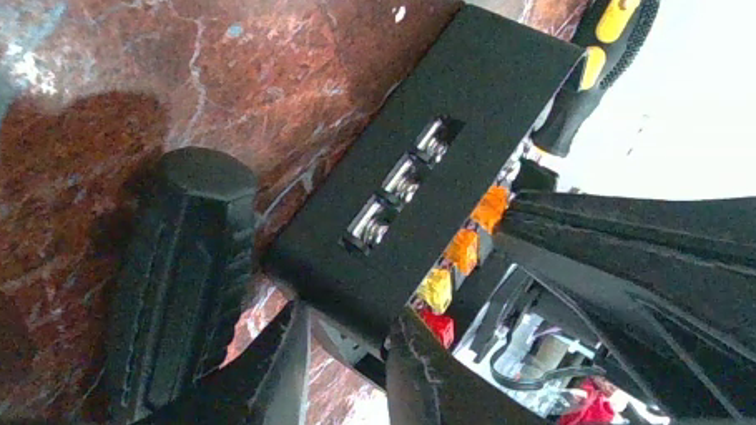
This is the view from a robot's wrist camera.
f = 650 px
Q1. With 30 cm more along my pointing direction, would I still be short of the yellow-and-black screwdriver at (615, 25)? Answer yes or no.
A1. no

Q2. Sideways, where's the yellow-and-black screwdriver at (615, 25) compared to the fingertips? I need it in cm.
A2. Maybe 11.1 cm right.

